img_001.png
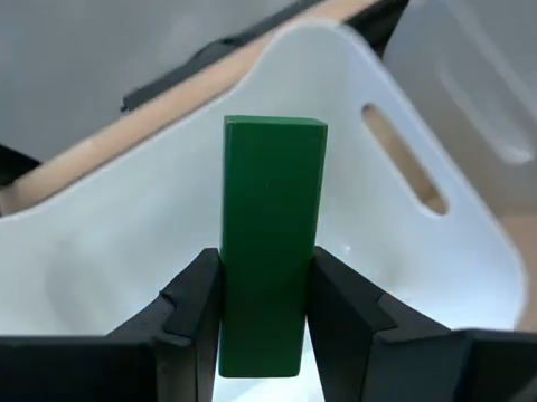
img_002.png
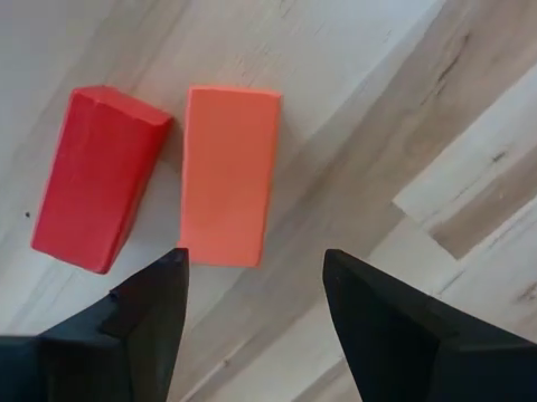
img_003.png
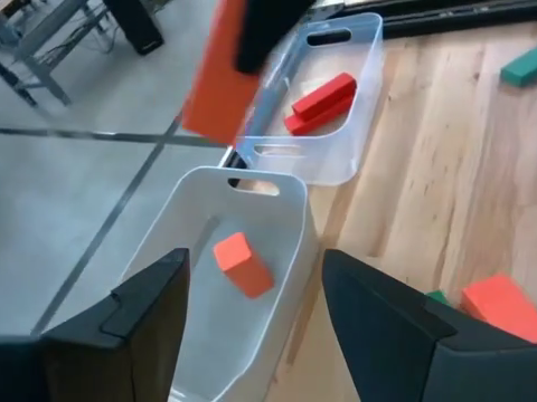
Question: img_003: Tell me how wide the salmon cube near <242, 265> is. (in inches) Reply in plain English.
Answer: It measures about 1.3 in.

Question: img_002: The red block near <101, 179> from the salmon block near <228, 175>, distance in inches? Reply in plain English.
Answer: I'd say 1.6 in.

